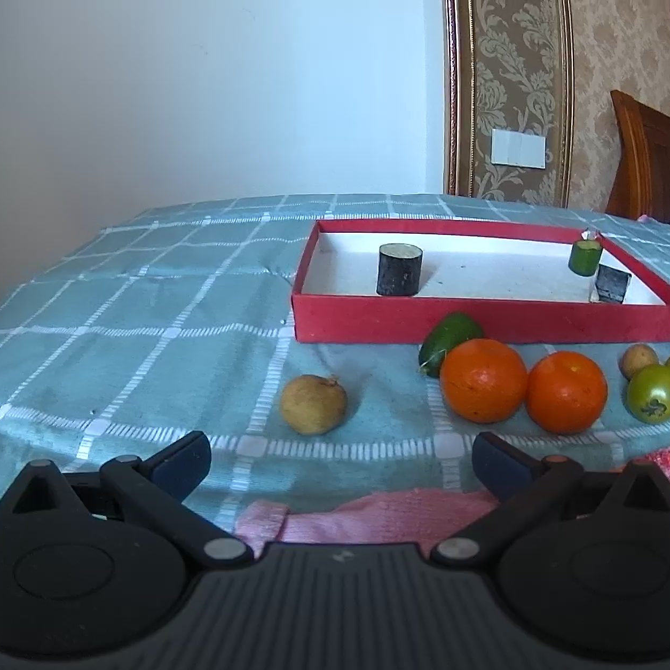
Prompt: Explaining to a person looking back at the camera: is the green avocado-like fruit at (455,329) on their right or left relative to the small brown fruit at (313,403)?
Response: left

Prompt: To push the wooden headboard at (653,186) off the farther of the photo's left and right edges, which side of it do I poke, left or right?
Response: right

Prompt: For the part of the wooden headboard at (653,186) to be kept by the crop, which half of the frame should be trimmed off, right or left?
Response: left

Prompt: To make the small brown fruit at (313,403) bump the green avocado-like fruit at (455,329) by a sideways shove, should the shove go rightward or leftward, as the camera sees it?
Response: rightward

